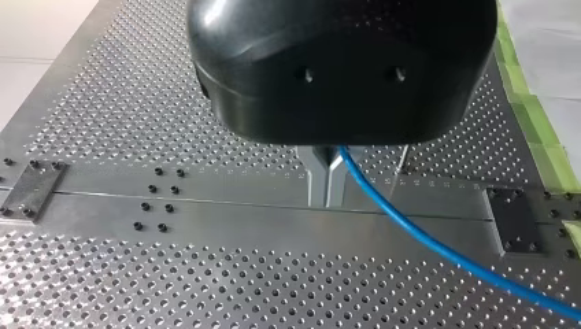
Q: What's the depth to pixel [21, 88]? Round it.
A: 173 cm
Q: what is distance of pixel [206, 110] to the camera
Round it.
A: 66 cm
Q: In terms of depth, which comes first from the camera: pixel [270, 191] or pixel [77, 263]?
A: pixel [77, 263]
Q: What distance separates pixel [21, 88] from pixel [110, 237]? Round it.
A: 159 cm
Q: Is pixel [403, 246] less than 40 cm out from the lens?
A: no
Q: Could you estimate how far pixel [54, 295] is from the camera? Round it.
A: 46 cm
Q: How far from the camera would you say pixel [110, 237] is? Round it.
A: 51 cm
